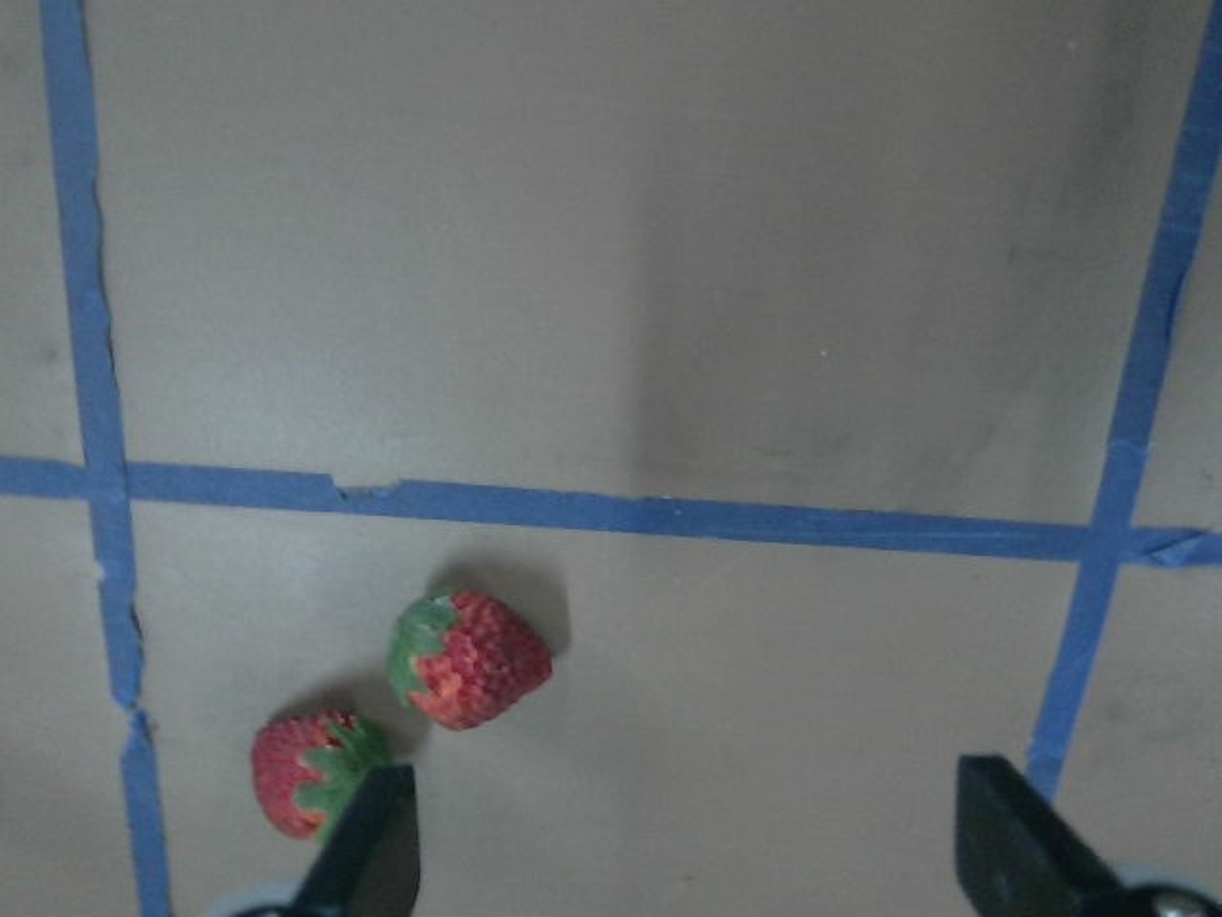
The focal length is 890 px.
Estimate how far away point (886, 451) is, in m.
0.210
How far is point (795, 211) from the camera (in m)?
0.194
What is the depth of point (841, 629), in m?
0.225
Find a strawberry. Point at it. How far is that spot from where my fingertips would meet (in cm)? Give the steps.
Where the fingertips would meet: at (681, 781), depth ≈ 16.0 cm
Strawberry: at (468, 658), depth ≈ 19.8 cm
Ahead = object depth - fingertip depth = 19.8 - 16.0 = 3.8 cm
Right of the fingertips ≈ -4.5 cm
Down from the fingertips ≈ -1.4 cm
Distance = sqrt(ahead^2 + right^2 + down^2) = sqrt(3.8^2 + (-4.5)^2 + (-1.4)^2) = 6.1 cm
